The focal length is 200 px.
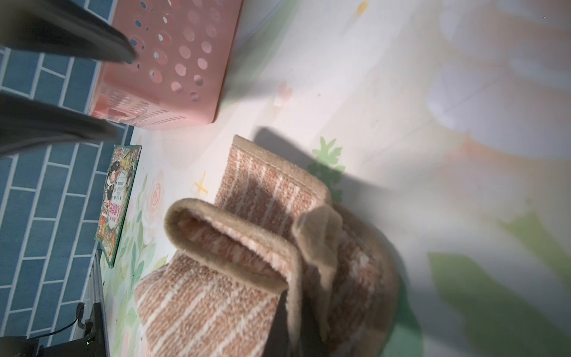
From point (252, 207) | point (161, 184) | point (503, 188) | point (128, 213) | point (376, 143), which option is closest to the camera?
point (503, 188)

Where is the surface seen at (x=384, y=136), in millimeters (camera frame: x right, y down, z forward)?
(43, -19, 87)

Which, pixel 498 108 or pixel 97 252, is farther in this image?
pixel 97 252

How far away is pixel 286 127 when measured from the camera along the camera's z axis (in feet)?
0.421

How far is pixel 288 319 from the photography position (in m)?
0.073

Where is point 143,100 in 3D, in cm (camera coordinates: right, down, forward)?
(-10.6, -5.7, 14.8)

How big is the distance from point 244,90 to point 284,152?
0.079 meters

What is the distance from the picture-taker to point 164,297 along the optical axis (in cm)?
12.3

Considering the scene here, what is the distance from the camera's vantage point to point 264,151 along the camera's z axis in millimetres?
114

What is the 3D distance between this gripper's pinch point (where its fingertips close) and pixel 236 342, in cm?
3.2

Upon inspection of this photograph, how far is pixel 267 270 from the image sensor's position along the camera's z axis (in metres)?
0.094

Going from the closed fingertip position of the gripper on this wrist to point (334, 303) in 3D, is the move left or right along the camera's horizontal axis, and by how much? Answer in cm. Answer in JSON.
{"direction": "right", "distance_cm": 1.8}

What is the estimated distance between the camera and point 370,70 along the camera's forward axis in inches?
3.82

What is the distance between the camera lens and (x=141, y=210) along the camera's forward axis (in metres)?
0.323

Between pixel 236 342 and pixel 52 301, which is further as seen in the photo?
pixel 52 301

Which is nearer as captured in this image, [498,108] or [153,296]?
[498,108]

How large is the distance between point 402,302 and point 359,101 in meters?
0.081

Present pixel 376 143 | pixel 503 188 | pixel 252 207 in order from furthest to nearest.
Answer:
pixel 252 207 > pixel 376 143 > pixel 503 188

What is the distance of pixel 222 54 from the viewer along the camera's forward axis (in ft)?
0.613

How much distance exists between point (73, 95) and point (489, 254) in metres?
0.735

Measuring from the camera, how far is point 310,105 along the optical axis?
118 millimetres

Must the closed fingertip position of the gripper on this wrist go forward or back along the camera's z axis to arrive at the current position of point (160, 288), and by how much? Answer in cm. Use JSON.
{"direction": "forward", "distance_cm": 3.0}

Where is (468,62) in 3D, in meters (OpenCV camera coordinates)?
(0.066, -0.040, 0.072)

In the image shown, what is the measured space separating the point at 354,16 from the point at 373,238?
0.108 m

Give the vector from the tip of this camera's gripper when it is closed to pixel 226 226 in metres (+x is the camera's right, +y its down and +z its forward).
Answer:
(-0.032, -0.029, 0.011)

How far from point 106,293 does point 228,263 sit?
0.469 meters

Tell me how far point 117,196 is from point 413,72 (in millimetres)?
583
